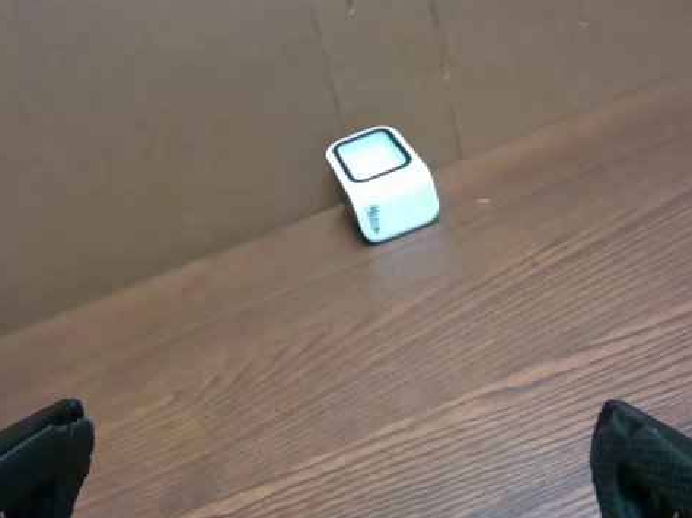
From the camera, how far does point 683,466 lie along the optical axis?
2.77 inches

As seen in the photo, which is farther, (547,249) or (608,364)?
(547,249)

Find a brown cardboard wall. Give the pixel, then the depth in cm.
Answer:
(149,130), 54.7 cm

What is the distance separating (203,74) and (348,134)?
19.0 centimetres

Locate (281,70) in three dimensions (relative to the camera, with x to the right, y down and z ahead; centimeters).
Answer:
(-7.6, -22.2, 55.4)

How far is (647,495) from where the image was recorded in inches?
3.20

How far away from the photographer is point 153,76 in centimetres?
52.3

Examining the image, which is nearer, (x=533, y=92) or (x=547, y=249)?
(x=547, y=249)

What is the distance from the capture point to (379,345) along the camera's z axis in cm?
37.5

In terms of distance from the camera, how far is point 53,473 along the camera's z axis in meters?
0.081

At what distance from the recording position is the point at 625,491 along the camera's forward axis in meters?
0.087

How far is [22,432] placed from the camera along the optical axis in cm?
7.5

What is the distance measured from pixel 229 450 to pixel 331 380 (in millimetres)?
87

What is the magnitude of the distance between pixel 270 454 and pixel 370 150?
1.138ft

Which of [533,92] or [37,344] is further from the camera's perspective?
[533,92]

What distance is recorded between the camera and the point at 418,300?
1.347 feet

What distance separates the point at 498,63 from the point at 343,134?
0.729ft

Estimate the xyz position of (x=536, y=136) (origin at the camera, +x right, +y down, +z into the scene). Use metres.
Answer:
(0.256, -0.166, 0.646)
